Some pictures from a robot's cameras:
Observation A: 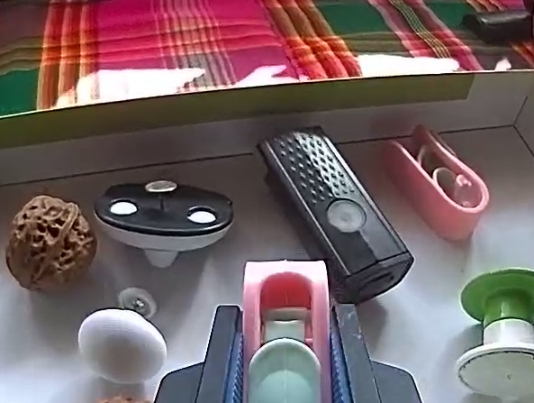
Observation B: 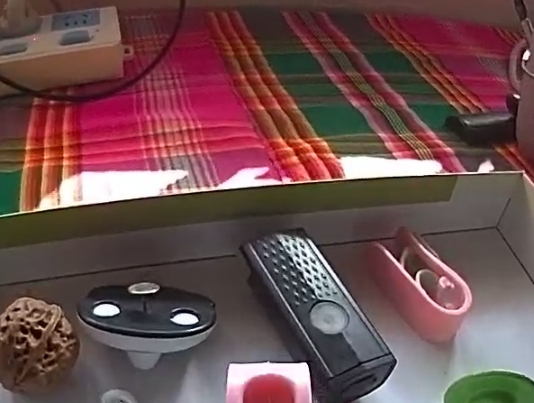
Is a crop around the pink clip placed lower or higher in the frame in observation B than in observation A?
lower
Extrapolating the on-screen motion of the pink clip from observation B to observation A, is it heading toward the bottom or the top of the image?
the top
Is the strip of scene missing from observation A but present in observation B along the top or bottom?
top
